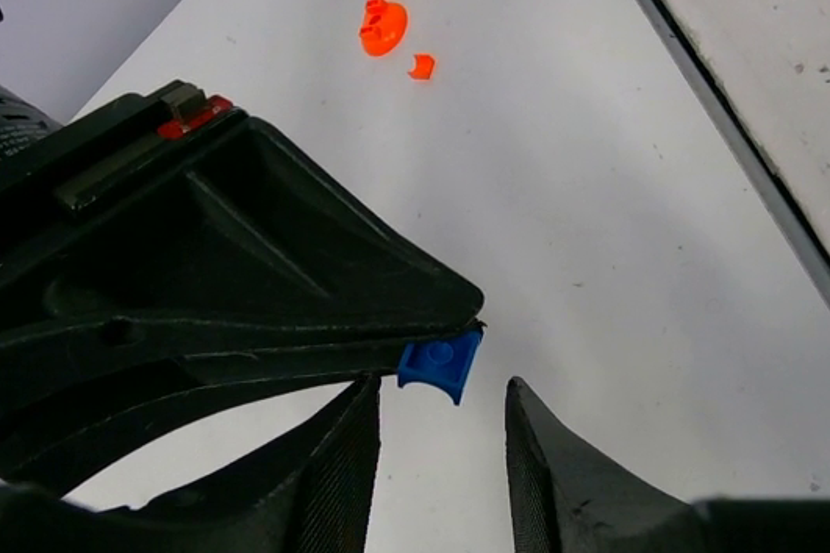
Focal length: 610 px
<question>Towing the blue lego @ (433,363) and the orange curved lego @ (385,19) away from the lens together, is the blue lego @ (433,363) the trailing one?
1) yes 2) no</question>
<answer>1) yes</answer>
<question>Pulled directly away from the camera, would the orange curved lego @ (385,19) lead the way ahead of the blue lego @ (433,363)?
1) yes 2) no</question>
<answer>1) yes</answer>
